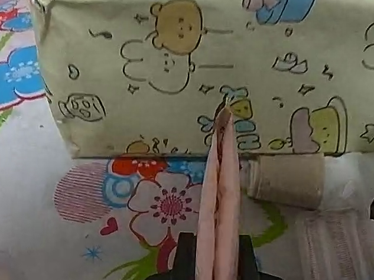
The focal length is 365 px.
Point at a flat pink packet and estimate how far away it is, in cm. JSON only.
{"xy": [219, 228], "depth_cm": 9.8}
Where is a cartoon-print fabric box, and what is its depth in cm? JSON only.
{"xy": [242, 56], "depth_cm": 14.4}
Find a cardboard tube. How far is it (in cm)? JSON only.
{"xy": [286, 180], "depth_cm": 17.0}
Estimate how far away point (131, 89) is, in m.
0.153
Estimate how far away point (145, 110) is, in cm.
16.2
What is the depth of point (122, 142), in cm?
17.5
